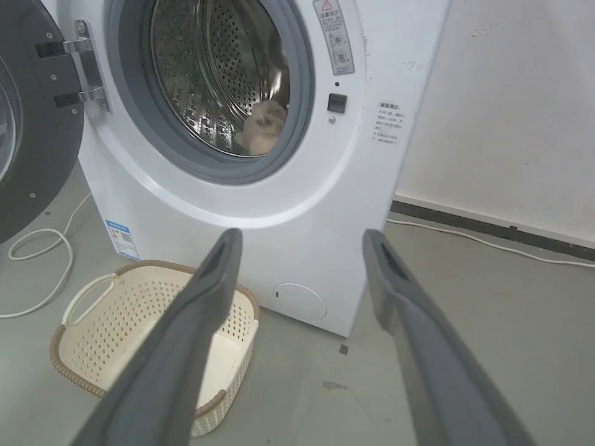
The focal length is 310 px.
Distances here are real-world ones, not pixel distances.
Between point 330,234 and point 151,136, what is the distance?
1.170 feet

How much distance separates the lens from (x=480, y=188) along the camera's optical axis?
89.1 centimetres

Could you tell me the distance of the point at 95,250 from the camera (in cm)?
82.2

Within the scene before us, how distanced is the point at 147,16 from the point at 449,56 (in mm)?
682

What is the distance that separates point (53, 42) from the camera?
1.375ft

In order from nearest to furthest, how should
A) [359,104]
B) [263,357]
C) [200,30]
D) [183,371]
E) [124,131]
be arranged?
[183,371] → [359,104] → [124,131] → [263,357] → [200,30]

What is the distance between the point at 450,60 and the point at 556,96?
267 millimetres

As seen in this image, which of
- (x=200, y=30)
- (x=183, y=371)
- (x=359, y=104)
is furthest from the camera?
(x=200, y=30)

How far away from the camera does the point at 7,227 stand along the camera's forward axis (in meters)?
0.463

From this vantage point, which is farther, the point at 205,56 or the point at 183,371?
the point at 205,56

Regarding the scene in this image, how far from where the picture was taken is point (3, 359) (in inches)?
22.42

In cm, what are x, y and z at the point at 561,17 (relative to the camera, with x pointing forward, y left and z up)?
(62.9, -57.8, 45.1)

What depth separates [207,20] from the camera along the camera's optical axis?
0.747 m

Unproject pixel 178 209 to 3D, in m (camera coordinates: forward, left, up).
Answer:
(0.584, 0.232, 0.026)

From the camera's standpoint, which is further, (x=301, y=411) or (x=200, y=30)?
(x=200, y=30)

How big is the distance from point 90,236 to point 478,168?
1.137 m

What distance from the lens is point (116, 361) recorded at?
57.4cm

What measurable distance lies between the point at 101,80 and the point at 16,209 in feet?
0.826

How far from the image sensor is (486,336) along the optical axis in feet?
2.250

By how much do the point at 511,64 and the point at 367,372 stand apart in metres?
0.781

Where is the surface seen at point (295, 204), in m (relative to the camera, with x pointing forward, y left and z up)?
(0.494, 0.004, 0.031)

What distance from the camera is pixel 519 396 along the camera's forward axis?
581 mm

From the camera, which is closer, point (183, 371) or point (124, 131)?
point (183, 371)
